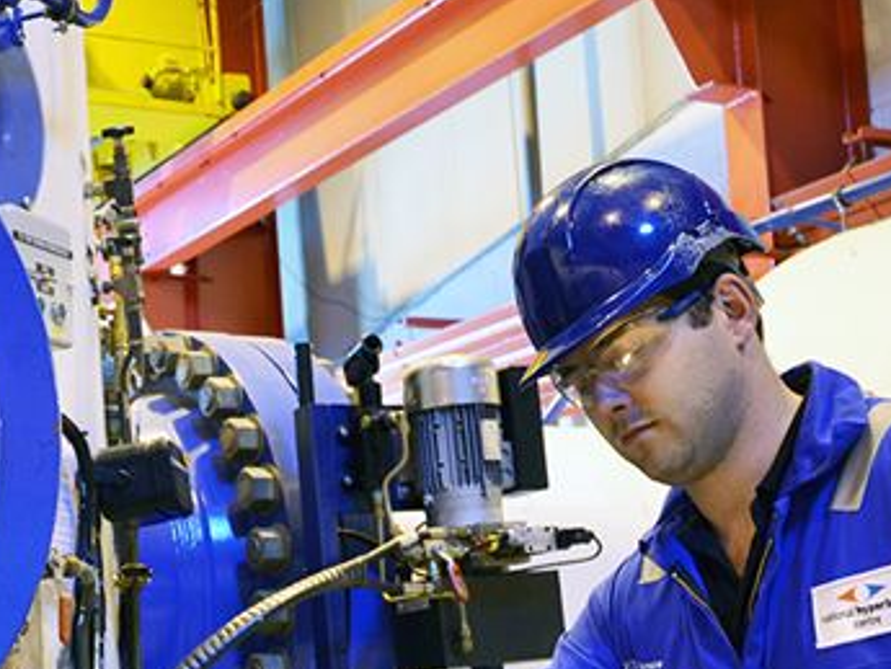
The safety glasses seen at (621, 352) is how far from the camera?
Depth: 2172 millimeters.
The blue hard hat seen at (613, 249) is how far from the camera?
Depth: 2164 millimeters.
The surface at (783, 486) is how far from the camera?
Depth: 2163 millimeters.
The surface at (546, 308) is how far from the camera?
Depth: 2219 millimeters.
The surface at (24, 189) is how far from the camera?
Depth: 2680 millimeters.
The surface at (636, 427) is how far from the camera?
Depth: 2182 millimeters.
